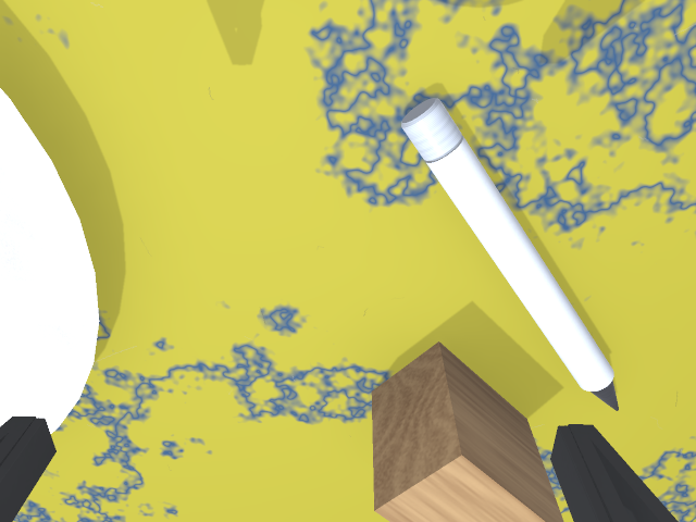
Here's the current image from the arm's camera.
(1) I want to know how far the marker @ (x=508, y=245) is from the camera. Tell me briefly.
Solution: 18.5 centimeters or so.
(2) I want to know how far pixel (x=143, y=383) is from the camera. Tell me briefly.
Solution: 23.6 centimeters or so.
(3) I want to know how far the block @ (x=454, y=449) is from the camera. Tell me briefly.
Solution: 17.5 centimeters or so.
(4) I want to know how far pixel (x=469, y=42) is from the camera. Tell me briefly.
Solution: 16.9 centimeters or so.
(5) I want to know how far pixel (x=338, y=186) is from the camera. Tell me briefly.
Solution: 19.2 centimeters or so.
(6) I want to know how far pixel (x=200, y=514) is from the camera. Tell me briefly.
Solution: 27.5 centimeters or so.
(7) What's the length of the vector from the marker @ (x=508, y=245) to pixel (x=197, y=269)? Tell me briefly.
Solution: About 11.2 centimeters.
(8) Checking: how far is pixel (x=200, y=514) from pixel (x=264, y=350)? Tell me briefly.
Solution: It comes to 10.9 centimeters.
